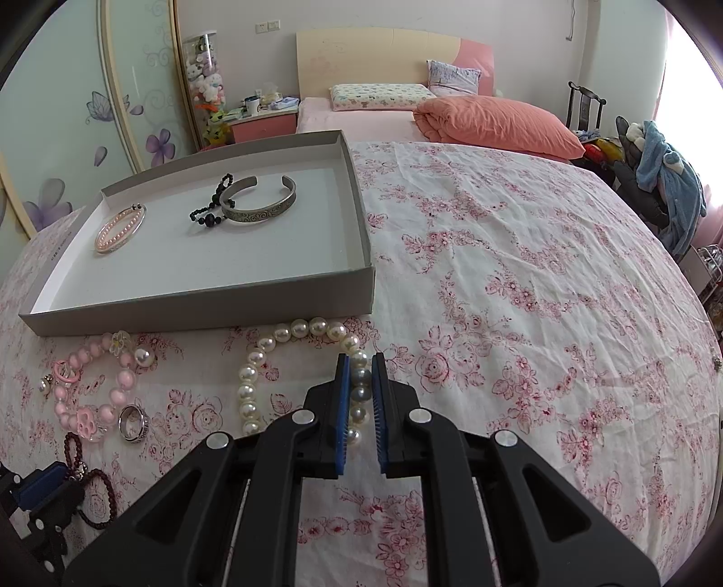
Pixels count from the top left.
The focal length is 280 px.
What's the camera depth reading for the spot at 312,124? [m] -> 1.23 meters.
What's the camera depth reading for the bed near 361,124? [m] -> 1.20 meters.
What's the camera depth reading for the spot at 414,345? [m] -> 0.14 meters.
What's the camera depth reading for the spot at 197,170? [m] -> 0.25 meters.
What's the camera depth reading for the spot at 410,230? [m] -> 0.19 meters.
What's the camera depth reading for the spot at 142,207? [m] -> 0.23 meters.
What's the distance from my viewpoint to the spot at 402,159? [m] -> About 0.28 meters from the camera.
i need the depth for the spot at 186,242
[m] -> I'd say 0.19 meters.
